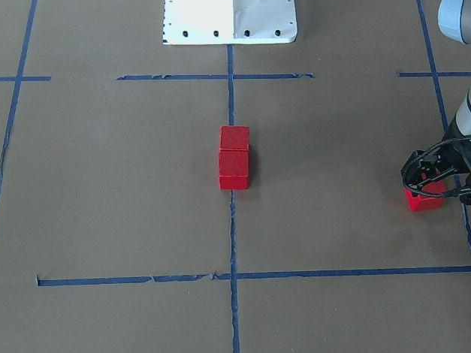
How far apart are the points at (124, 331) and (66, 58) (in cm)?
55.1
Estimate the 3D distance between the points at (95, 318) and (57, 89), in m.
0.447
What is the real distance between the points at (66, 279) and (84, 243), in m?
0.064
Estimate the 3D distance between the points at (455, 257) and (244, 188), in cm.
37.3
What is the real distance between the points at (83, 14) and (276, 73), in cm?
41.2
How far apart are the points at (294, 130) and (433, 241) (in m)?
0.316
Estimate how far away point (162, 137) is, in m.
0.934
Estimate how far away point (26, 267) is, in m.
0.824
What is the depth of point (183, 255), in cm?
84.6
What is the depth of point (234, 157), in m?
0.864
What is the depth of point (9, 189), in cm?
88.1
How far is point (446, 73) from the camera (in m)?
1.023
